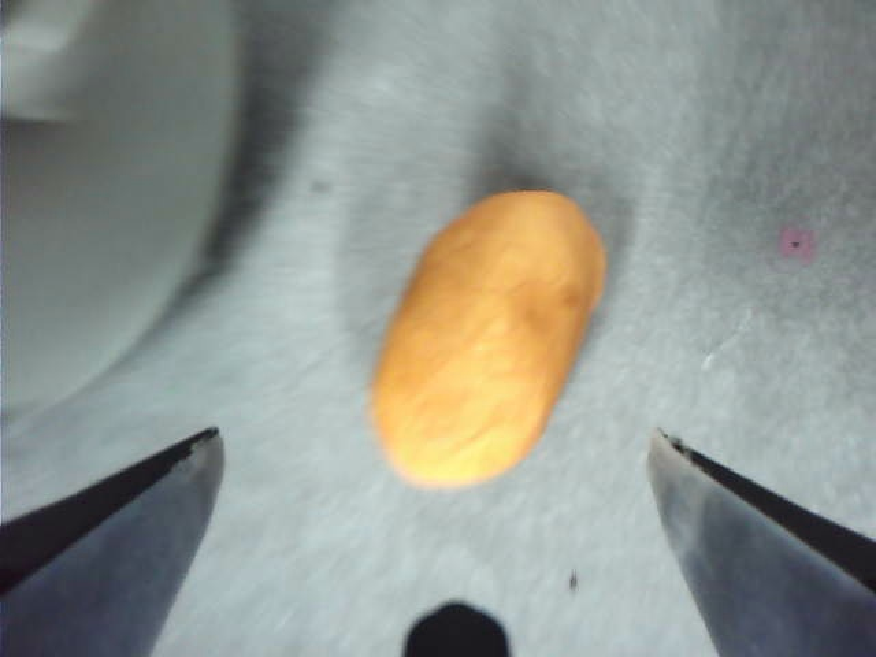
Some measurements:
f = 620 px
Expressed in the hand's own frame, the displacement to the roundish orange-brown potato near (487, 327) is 11 mm right, 13 mm up and 36 mm forward.
